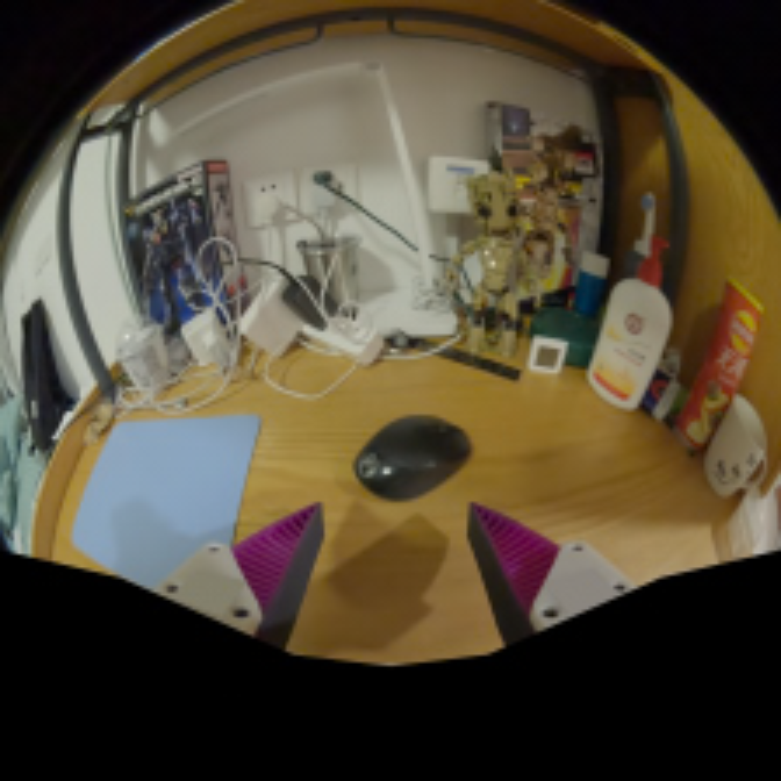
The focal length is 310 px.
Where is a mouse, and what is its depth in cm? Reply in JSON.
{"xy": [409, 458], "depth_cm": 22.4}
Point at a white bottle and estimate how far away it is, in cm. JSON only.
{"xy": [639, 319], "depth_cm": 22.6}
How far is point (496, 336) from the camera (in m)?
0.38
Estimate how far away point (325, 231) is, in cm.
43.2
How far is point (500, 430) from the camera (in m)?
0.28
